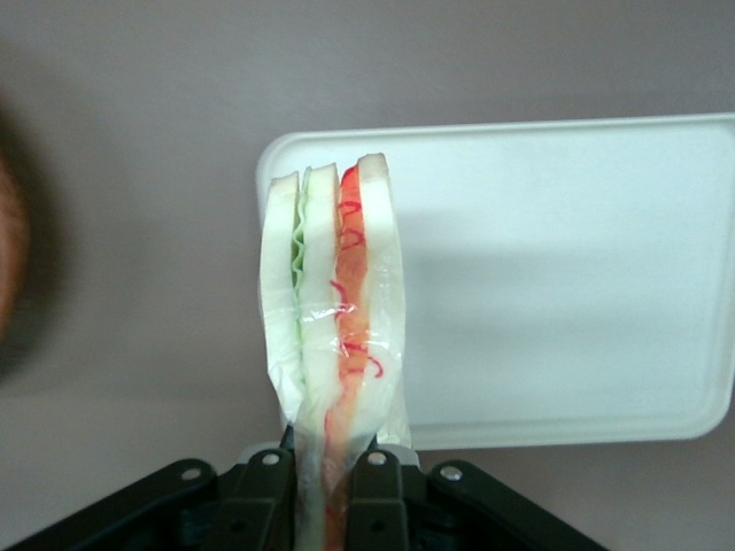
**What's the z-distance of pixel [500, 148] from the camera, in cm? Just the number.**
33.5

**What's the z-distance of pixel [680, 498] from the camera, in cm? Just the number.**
40.7

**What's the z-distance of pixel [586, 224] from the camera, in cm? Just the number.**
34.7

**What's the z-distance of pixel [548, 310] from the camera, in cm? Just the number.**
36.3

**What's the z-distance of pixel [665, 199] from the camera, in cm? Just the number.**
34.3

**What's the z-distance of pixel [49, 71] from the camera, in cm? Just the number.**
32.5

